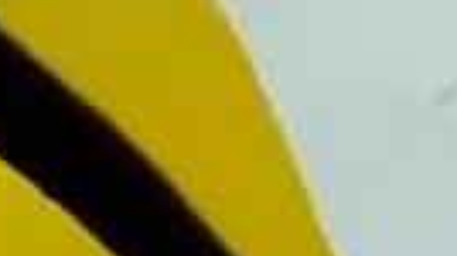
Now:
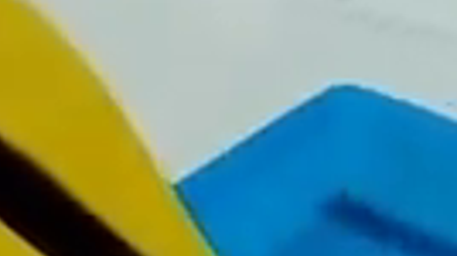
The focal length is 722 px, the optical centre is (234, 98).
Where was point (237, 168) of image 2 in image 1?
out of view
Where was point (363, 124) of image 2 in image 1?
out of view
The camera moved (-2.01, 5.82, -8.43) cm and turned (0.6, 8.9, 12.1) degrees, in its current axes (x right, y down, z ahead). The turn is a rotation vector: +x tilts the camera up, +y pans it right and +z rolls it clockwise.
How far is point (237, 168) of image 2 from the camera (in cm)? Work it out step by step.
Match in image 1: out of view, so can't triangulate
Estimated depth ≈ 25.1 cm
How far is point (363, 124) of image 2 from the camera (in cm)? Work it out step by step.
Match in image 1: out of view, so can't triangulate
Estimated depth ≈ 29.2 cm
